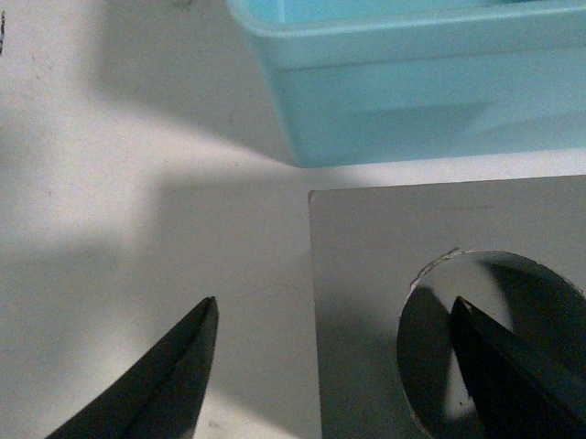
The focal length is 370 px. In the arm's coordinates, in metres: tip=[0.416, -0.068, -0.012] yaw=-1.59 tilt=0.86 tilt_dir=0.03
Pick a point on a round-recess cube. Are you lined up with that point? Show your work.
Round-recess cube: at (385, 238)
Where the gripper would land if lowered vertically: (324, 301)
Gap right in the picture ≈ 0.015 m
Gap up in the picture ≈ 0.014 m
Picture right, in the arm's axes = (cos(yaw), sin(yaw)) = (cos(-1.59), sin(-1.59)) = (-0.019, -1.000)
Picture up, in the arm's axes = (-sin(yaw), cos(yaw)) = (1.000, -0.019)
Move = gap right * picture right + gap up * picture up = 0.015 * (-0.019, -1.000) + 0.014 * (1.000, -0.019) = (0.014, -0.015) m
Goal = tip + move = (0.416, -0.068) + (0.014, -0.015) = (0.430, -0.083) m
Distance to move = sqrt(0.014^2 + (-0.015)^2) = 0.021 m
Lined up (within 0.02 m)? 0.021 >= 0.02, so no
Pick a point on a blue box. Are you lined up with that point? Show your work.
Blue box: at (412, 91)
Where the gripper would land if lowered vertically: (324, 301)
Gap right in the picture ≈ 0.029 m
Gap up in the picture ≈ 0.067 m
Picture right, in the arm's axes = (cos(yaw), sin(yaw)) = (cos(-1.59), sin(-1.59)) = (-0.019, -1.000)
Picture up, in the arm's axes = (-sin(yaw), cos(yaw)) = (1.000, -0.019)
Move = gap right * picture right + gap up * picture up = 0.029 * (-0.019, -1.000) + 0.067 * (1.000, -0.019) = (0.066, -0.030) m
Goal = tip + move = (0.416, -0.068) + (0.066, -0.030) = (0.482, -0.098) m
Distance to move = sqrt(0.066^2 + (-0.030)^2) = 0.072 m
Lined up (within 0.02 m)? 0.072 >= 0.02, so no
